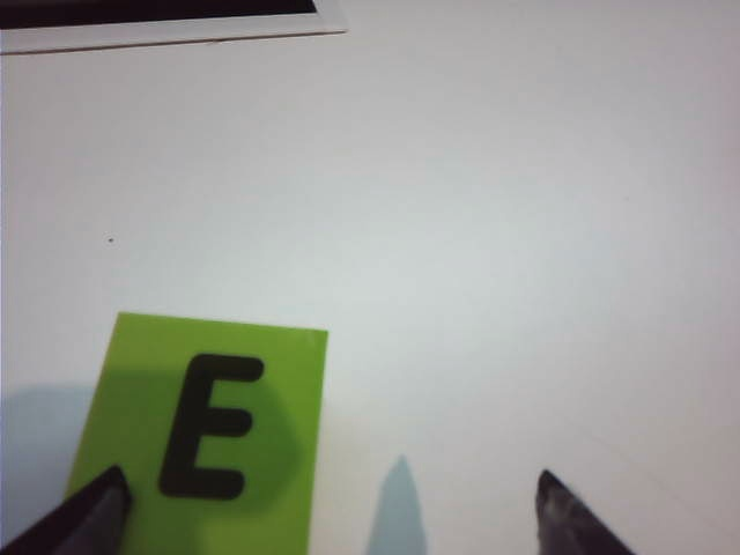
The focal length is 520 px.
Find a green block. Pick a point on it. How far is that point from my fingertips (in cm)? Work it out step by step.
Where the fingertips would meet: at (328, 489), depth ≈ 9.5 cm
Green block: at (239, 497), depth ≈ 10.8 cm
Forward = object depth - fingertip depth = 10.8 - 9.5 = 1.3 cm
Right of the fingertips ≈ -1.9 cm
Down from the fingertips ≈ 0.7 cm
Straight-line distance = sqrt(forward^2 + right^2 + down^2) = sqrt(1.3^2 + (-1.9)^2 + 0.7^2) = 2.4 cm
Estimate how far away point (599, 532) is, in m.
0.08
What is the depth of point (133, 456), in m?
0.11
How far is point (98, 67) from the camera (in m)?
0.22
